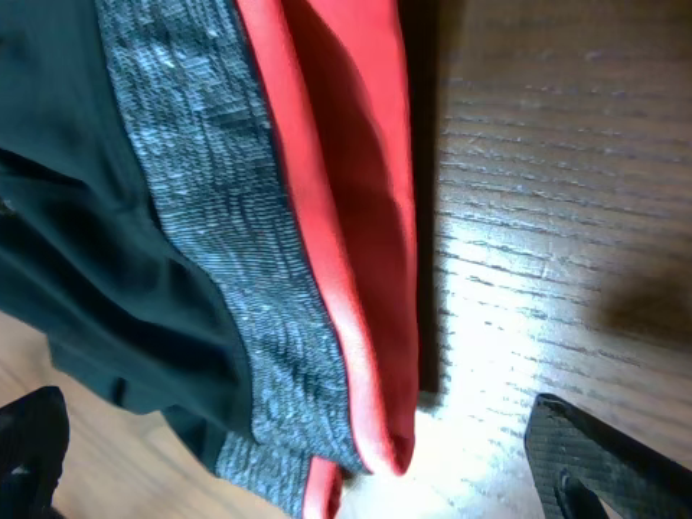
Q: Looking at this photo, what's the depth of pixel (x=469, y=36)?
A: Close to 4.0 inches.
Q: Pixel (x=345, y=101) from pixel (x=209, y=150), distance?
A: It's about 1.3 inches.
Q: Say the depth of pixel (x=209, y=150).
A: Roughly 4.1 inches from the viewpoint.
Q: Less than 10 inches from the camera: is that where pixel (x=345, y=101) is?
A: Yep
